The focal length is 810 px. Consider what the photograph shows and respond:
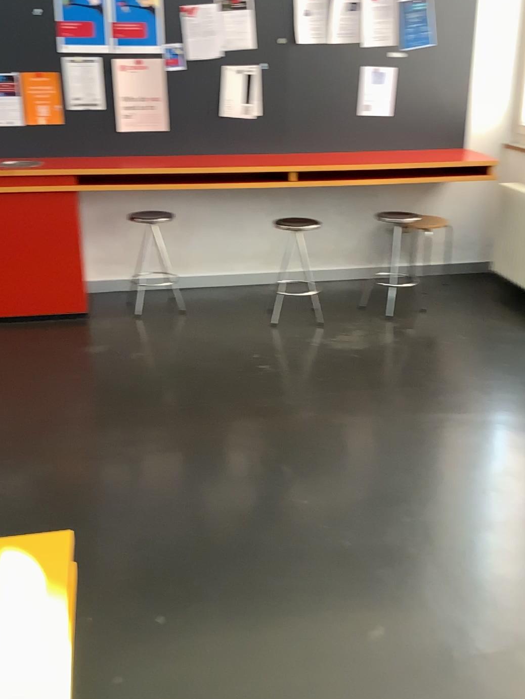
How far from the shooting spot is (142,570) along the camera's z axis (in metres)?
2.56

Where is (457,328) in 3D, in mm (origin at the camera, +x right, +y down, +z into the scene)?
(1137, -125, 4698)

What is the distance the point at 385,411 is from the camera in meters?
3.65

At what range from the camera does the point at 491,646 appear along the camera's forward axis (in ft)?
7.32

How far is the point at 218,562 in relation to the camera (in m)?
2.61

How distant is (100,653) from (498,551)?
4.25ft

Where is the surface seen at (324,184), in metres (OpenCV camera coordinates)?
(0.38, -1.01, 4.92)

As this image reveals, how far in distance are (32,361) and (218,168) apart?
1568 mm

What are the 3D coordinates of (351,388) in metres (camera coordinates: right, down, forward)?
(0.43, 0.19, 3.89)

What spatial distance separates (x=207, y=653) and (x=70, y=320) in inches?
117

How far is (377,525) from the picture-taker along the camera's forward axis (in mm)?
2799

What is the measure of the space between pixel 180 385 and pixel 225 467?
84 cm

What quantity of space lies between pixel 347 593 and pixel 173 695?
0.64 metres

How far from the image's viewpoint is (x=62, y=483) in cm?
307

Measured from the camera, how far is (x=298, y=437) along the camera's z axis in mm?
3415

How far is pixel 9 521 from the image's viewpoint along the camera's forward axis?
9.26 feet

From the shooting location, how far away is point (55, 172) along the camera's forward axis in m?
4.60
